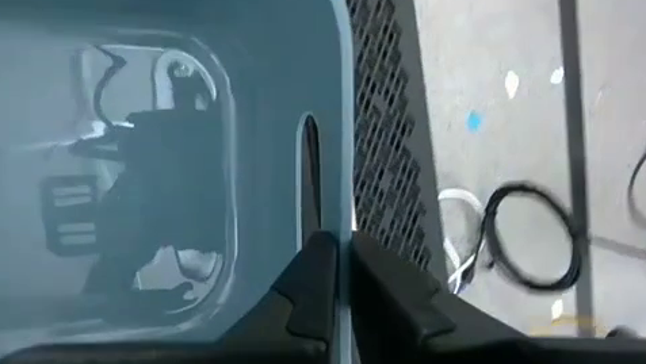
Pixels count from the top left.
Input: i need the depth for pixel (6, 57)
Measure in centimeters. No need to be exact.
Output: It's about 14 centimeters away.
Input: Hey, which is nearer the camera, pixel (344, 276) or pixel (592, 225)?
Output: Pixel (344, 276).
Input: Which is closer to the camera if you compare pixel (411, 152) and pixel (611, 38)?
Output: Pretty sure it's pixel (411, 152).
Input: What is the distance between the camera and pixel (405, 119)? Measure in centimeters. No need to be exact.
Output: Maybe 52 centimeters.
Input: Give me the range from the camera to pixel (484, 203). Measure in centimeters. No need to be exact.
Output: 132 centimeters from the camera.
